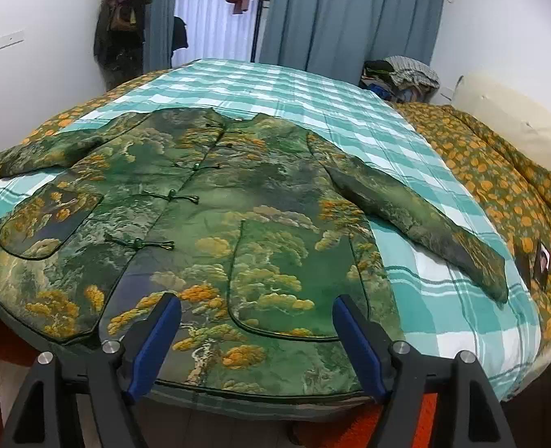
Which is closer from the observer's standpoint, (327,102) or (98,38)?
(327,102)

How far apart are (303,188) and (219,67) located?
128.2 centimetres

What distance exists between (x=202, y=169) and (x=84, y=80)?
7.730ft

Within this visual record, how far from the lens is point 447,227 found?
1.251 feet

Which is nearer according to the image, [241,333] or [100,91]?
[241,333]

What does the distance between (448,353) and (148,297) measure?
0.336m

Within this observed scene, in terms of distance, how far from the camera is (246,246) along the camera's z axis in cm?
26.1

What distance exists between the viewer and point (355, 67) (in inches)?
76.05

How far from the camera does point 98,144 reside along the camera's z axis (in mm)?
392

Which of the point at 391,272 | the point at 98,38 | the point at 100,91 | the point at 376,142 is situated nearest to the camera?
the point at 391,272

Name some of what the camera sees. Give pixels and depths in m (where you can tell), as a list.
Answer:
- orange-flowered quilt [505,174]
- cream pillow [525,125]
- teal checked bedspread [301,92]: 1.019 m
- green padded jacket [219,198]: 0.321 m

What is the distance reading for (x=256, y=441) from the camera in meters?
0.440

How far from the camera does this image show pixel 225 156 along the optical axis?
427mm

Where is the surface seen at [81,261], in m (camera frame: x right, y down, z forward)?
(-0.192, 0.038, 0.192)

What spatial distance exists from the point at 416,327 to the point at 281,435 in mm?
479

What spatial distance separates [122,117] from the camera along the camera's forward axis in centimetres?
48.4

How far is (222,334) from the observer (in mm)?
179

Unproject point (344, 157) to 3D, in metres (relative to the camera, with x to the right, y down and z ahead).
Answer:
(0.147, -0.141, 0.504)
